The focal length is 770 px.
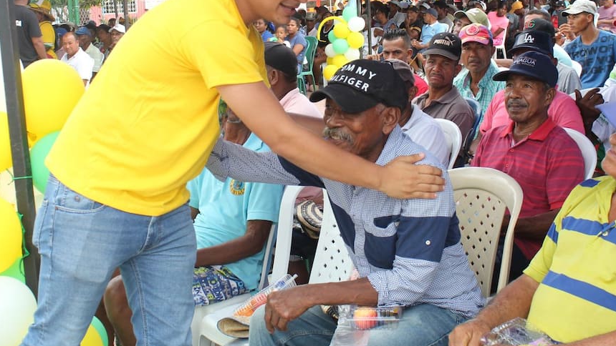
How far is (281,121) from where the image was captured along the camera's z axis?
2000mm

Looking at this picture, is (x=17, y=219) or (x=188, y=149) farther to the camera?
(x=17, y=219)

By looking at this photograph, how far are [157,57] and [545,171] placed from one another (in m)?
1.77

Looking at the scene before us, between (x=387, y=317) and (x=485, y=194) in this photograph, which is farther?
(x=485, y=194)

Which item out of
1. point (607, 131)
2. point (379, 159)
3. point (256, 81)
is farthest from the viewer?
point (607, 131)

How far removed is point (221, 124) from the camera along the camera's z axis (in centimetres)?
349

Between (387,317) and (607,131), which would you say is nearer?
(387,317)

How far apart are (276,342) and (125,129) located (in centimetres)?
87

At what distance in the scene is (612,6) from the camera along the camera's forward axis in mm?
14360

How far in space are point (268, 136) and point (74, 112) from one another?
62cm

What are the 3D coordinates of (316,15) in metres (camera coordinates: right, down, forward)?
(0.19, -3.35, 16.38)

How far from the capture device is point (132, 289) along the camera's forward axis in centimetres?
244

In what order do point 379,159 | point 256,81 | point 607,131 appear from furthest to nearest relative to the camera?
point 607,131, point 379,159, point 256,81

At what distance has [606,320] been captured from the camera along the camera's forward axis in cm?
206

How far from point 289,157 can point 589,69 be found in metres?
5.81

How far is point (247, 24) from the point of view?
216cm

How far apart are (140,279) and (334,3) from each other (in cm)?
2448

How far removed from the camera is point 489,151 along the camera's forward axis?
3.51m

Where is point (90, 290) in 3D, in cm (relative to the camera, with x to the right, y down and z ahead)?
(-64, 34, 224)

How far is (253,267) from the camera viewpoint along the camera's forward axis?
122 inches

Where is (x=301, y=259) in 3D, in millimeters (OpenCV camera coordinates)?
(-30, 374, 3336)

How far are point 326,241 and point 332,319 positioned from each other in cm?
52

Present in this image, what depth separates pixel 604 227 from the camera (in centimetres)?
216
